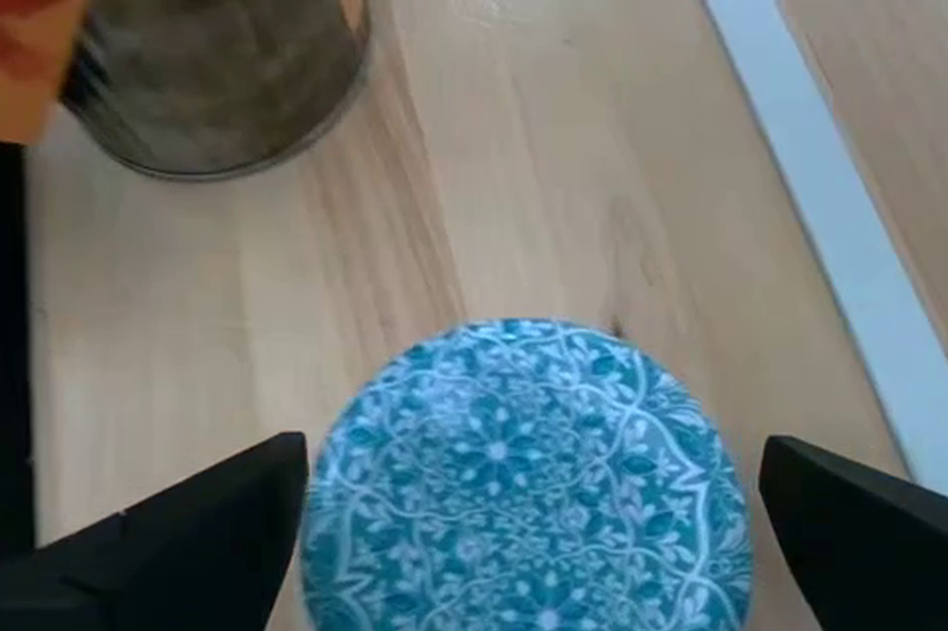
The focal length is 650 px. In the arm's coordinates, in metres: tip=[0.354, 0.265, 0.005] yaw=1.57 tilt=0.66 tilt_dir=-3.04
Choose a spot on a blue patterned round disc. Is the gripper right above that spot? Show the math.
Blue patterned round disc: at (530, 562)
Spot straight below the gripper: (543, 464)
Gap right in the picture ~ -0.003 m
Gap up in the picture ~ -0.015 m
Picture right, in the arm's axes = (cos(yaw), sin(yaw)) = (cos(1.57), sin(1.57)) = (0.001, 1.000)
Picture up, in the arm's axes = (-sin(yaw), cos(yaw)) = (-1.000, 0.001)
Move = gap right * picture right + gap up * picture up = -0.003 * (0.001, 1.000) + (-0.015) * (-1.000, 0.001) = (0.015, -0.003) m
Target = tip + move = (0.354, 0.265) + (0.015, -0.003) = (0.369, 0.262) m
Length of the move = sqrt(0.015**2 + (-0.003)**2) = 0.015 m
Lined up (within 0.02 m)? 0.015 < 0.02, so yes
